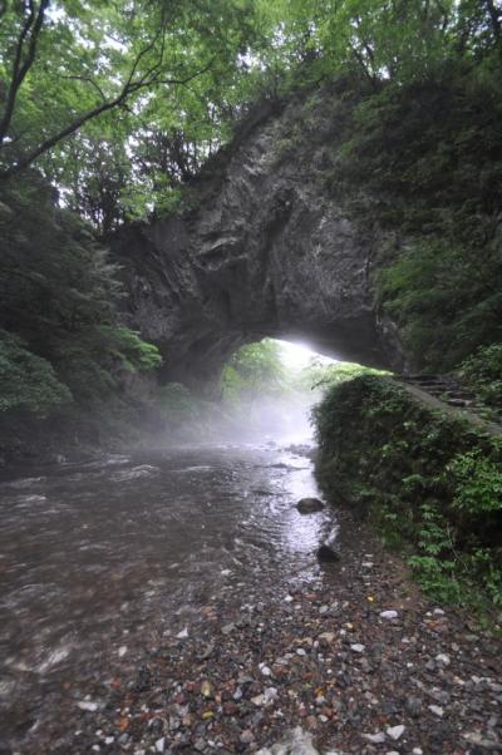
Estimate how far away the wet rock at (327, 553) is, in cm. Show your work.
Opposite edges: (316, 555), (338, 555)
Real size ~ 31.9 cm
Size in the image = 338 - 316 = 22 px
Focal length ~ 330 px
Distance from the camera = focal length * real size / size in the image = 330 * 31.9 / 22 = 478.5 cm
